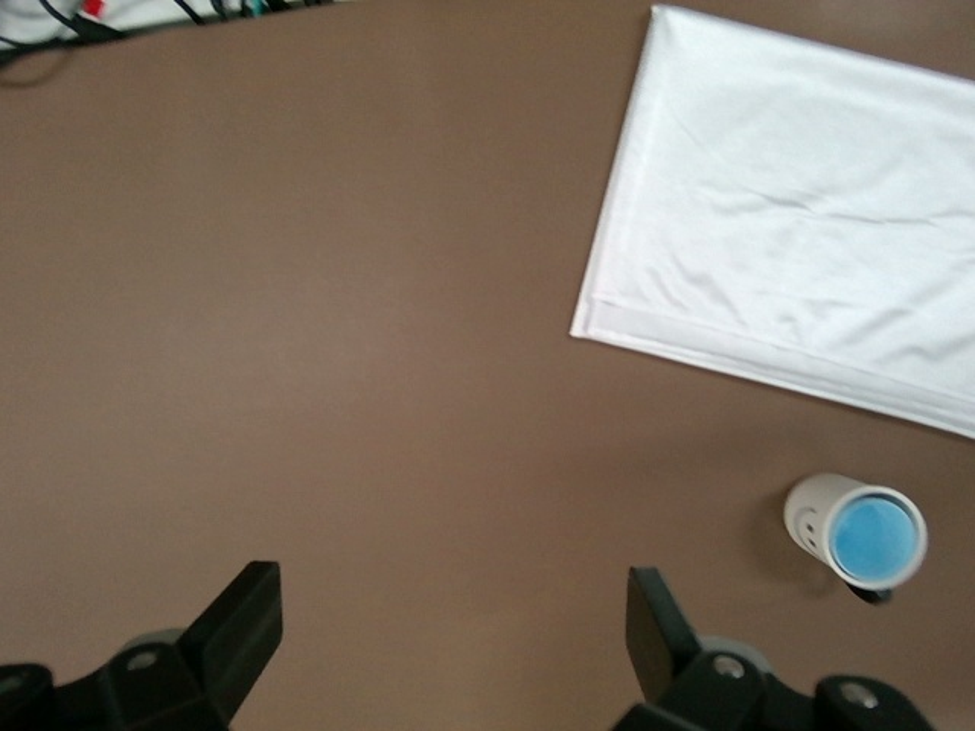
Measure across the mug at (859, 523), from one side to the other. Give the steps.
Actual size ~ 9.3 cm
Edges: (825, 566), (888, 488)
Size in pixels = sqrt((888 - 825)**2 + (566 - 488)**2) = 100 px
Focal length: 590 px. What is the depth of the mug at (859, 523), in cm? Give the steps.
Distance = focal length * actual size / size in pixels = 590 * 9.3 / 100 = 54.9 cm
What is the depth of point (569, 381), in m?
0.620
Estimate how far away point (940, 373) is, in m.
0.619
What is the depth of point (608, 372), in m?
0.620
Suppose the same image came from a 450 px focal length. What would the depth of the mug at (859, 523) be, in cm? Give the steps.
Distance = focal length * actual size / size in pixels = 450 * 9.3 / 100 = 41.9 cm
